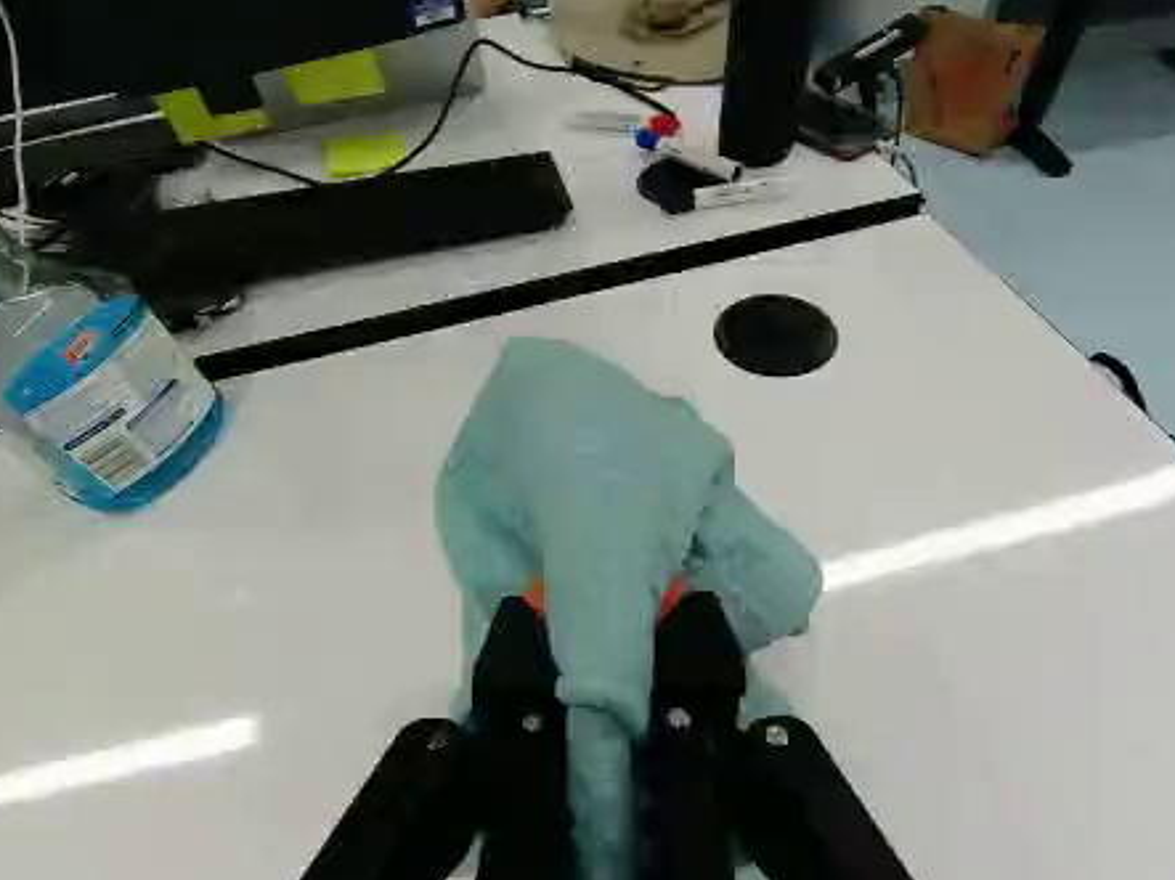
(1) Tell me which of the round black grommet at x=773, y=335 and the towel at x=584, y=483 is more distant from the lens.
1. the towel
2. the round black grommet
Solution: 2
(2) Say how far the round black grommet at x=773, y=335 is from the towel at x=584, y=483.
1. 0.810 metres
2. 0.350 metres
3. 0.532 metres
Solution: 2
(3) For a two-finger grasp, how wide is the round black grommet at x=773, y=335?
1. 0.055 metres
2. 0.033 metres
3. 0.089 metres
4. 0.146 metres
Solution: 3
